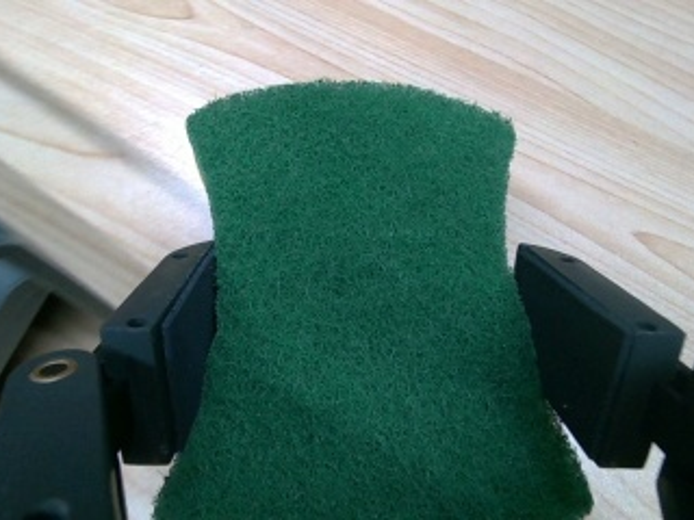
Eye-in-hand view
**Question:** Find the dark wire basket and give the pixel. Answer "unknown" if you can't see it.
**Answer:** unknown

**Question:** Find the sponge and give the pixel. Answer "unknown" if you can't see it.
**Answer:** (358, 302)

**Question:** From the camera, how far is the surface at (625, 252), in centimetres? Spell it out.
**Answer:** fifteen centimetres

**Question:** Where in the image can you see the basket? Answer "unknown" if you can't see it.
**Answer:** unknown

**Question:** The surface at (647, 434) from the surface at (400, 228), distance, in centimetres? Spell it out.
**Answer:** five centimetres

